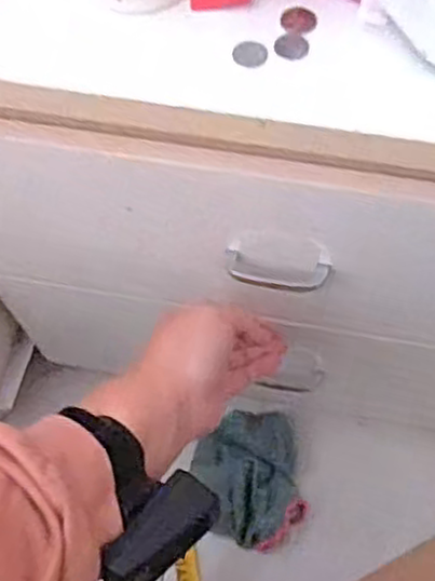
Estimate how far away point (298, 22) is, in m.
0.42
